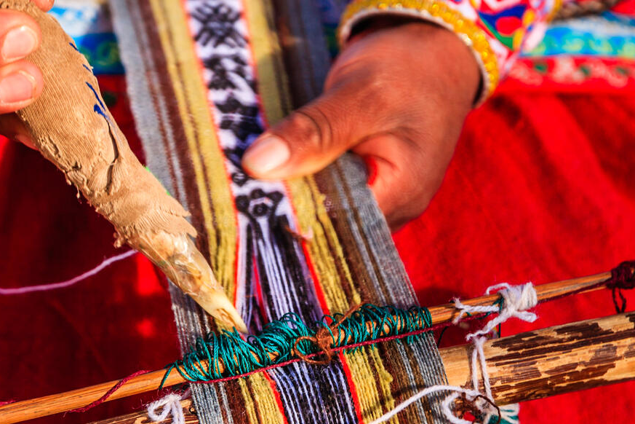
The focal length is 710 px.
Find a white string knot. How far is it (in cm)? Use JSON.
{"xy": [506, 308], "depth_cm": 27.8}
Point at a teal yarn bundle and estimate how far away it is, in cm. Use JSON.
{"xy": [297, 342], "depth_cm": 27.0}
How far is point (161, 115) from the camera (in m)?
0.39
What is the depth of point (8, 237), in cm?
38.3
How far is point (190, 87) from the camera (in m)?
0.40
